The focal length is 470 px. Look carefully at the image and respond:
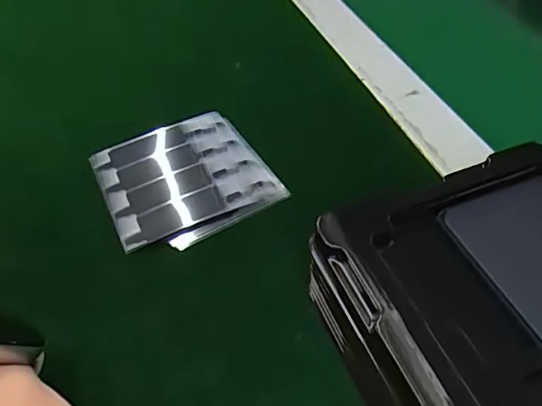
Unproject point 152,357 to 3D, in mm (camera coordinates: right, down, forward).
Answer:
(-56, 73, 222)

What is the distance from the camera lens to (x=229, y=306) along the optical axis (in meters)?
0.241

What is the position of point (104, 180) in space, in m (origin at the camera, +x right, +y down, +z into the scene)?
(-0.102, -0.014, 0.292)

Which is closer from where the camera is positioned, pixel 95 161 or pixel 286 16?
pixel 95 161

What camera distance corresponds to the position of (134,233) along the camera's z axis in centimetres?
26.3

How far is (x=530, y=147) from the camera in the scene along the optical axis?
0.223 m

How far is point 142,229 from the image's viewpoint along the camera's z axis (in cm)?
26.5

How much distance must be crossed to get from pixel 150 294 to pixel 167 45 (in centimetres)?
71.5

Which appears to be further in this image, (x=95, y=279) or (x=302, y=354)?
(x=95, y=279)

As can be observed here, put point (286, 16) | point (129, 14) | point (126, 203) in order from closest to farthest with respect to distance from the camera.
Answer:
point (126, 203), point (286, 16), point (129, 14)

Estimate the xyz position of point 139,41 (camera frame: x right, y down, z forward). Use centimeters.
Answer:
(-23.5, -29.0, 85.4)

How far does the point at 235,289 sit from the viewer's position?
9.65 inches

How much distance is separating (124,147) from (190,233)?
0.287ft

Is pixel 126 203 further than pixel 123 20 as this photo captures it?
No

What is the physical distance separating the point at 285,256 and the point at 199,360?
68 millimetres

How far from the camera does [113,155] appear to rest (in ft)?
1.005

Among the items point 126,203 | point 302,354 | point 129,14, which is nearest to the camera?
point 302,354

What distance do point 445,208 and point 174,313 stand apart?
0.141 metres

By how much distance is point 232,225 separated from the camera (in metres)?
0.270

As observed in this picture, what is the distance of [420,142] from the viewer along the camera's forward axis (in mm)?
308

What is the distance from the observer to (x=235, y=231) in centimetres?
26.8

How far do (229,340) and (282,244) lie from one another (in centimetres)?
5.8
